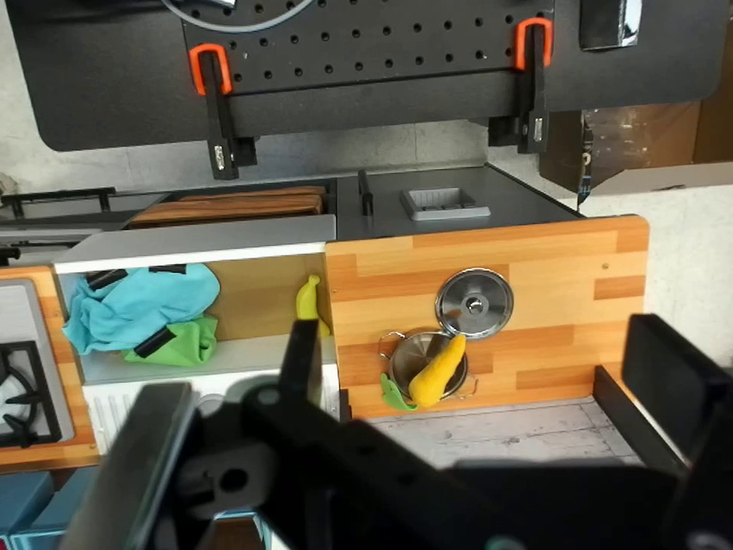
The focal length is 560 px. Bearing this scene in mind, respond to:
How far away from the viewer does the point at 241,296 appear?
2.565 ft

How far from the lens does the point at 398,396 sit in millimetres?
687

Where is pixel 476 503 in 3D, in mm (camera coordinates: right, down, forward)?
(15, 31, 75)

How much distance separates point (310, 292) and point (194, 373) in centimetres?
18.0

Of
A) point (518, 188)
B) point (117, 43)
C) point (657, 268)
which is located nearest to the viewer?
point (117, 43)

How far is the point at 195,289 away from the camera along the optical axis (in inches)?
29.27

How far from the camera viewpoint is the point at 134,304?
0.735m

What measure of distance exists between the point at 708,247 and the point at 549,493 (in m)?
1.415

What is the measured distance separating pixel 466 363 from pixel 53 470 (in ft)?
1.794

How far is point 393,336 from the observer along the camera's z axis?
2.293ft

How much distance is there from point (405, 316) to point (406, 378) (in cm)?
7.8

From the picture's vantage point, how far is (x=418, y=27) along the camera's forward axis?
49.4 centimetres

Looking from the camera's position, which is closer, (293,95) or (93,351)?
(293,95)

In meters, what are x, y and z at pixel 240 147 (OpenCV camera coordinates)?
(-0.119, -0.122, 0.536)

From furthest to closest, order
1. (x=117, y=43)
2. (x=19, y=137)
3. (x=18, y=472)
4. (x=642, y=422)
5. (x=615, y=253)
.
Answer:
(x=19, y=137) → (x=18, y=472) → (x=615, y=253) → (x=642, y=422) → (x=117, y=43)

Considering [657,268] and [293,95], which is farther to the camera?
[657,268]

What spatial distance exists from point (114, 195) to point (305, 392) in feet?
3.617

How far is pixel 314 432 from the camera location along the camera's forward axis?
0.316 feet

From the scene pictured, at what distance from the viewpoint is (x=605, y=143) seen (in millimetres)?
1034

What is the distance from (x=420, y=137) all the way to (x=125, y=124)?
761 millimetres

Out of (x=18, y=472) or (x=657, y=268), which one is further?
(x=657, y=268)

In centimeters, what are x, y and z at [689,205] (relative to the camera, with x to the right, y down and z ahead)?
(72.8, -15.8, 124.6)

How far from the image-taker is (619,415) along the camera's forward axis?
661 mm
